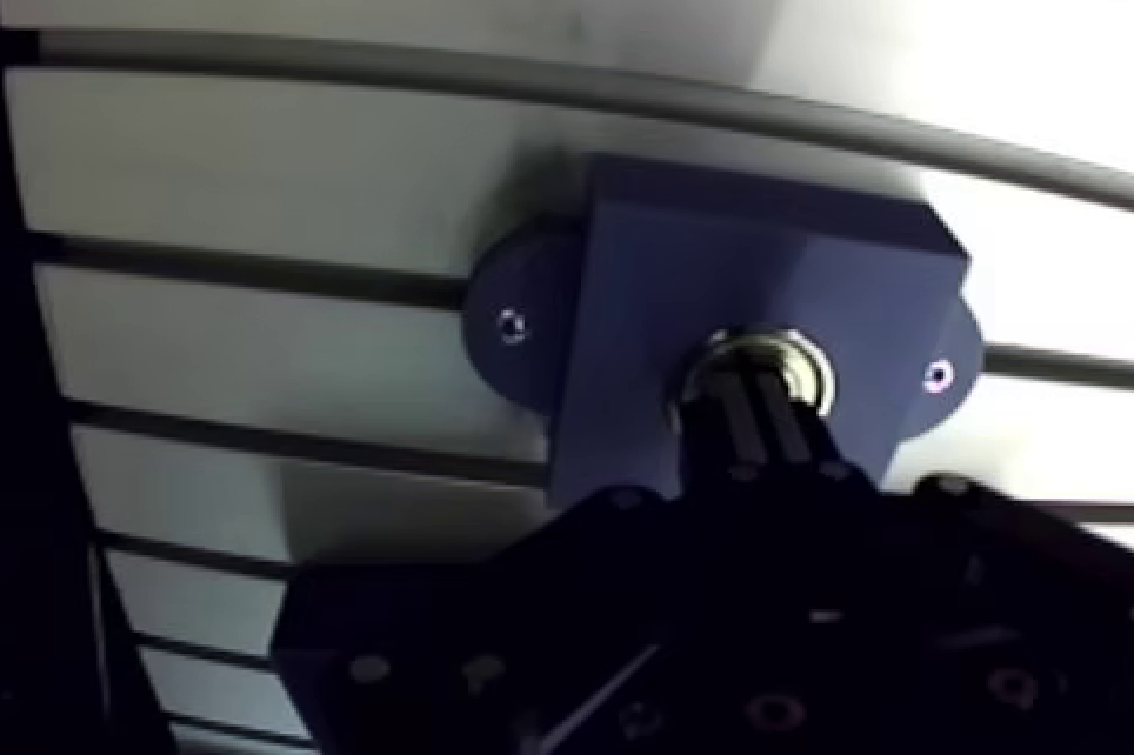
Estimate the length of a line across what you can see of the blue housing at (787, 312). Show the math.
True size ≈ 10.3 cm
Edges: (465, 343), (961, 296)
Size in pixels = √((961 − 465)² + (343 − 296)²) = 498 px
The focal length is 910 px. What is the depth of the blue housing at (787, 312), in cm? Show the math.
Distance from the camera = focal length × true size ÷ size in pixels = 910 × 10.3 ÷ 498 = 18.8 cm
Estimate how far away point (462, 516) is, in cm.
23.3
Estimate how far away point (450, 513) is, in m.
0.232
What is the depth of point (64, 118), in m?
0.171
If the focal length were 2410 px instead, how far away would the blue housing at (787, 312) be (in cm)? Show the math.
Distance from the camera = focal length × true size ÷ size in pixels = 2410 × 10.3 ÷ 498 = 49.8 cm
